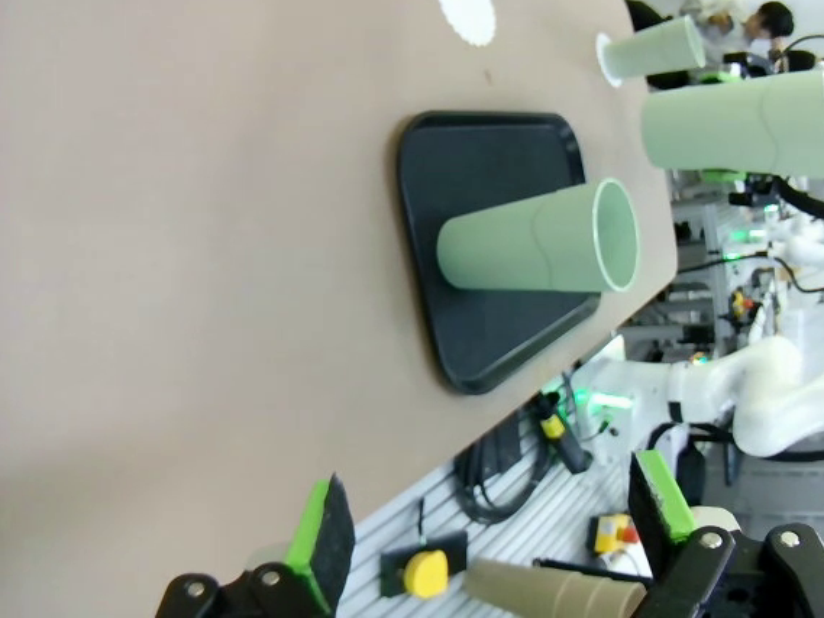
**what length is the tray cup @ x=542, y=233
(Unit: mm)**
Looks like 175 millimetres.

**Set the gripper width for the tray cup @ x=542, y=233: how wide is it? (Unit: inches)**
It's about 2.8 inches across.

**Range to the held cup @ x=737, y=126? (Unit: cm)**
Around 35.2 centimetres.

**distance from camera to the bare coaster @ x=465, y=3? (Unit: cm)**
Around 52.5 centimetres.

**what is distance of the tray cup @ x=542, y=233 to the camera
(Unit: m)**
Its depth is about 0.385 metres.

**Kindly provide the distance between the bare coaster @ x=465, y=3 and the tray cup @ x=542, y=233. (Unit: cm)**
Looks like 30.7 centimetres.

